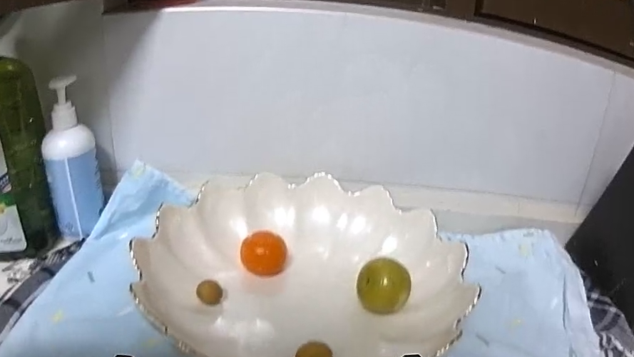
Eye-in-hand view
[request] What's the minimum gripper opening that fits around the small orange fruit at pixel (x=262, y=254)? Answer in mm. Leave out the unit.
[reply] 46
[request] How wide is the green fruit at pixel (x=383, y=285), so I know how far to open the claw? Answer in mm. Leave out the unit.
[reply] 47
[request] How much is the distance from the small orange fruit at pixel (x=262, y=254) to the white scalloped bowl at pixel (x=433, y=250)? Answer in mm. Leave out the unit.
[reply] 158
